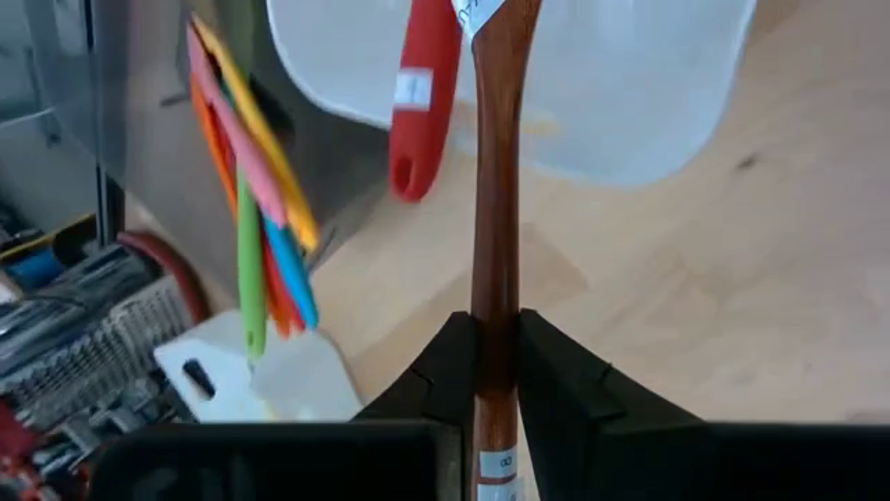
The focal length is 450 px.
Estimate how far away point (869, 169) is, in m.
0.154
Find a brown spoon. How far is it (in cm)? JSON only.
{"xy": [502, 41], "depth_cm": 9.3}
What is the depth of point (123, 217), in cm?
53.0
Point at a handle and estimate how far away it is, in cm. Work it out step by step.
Pixel: (431, 53)
Edge pixels: (395, 96), (452, 104)
Span in pixels = √((452 − 395)² + (104 − 96)²) = 58 px
Physical span ≈ 1.6 cm
Distance from the camera = focal length × physical span ÷ span in pixels = 450 × 1.6 ÷ 58 = 12.4 cm
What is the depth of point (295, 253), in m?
0.204
